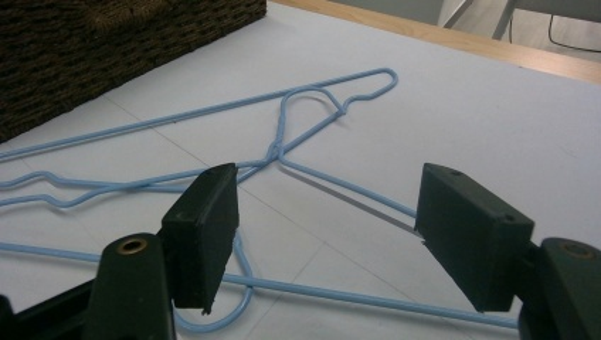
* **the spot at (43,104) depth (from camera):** 28.7cm
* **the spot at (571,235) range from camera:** 19.1cm
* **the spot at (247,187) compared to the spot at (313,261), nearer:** the spot at (313,261)
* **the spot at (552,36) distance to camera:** 170.1cm
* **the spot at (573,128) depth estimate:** 25.8cm
